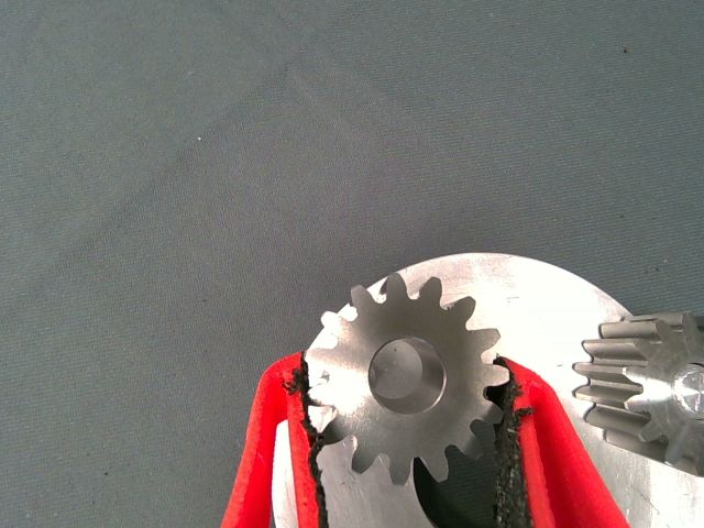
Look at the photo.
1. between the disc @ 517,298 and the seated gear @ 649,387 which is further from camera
The disc
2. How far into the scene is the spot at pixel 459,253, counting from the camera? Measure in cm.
14.9 centimeters
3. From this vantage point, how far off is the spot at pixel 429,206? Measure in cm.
15.1 centimeters
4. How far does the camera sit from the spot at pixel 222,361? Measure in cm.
13.9 centimeters
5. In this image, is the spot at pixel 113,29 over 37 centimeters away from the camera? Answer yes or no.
No
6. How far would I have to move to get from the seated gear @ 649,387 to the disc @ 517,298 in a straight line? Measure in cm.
4.2 centimeters
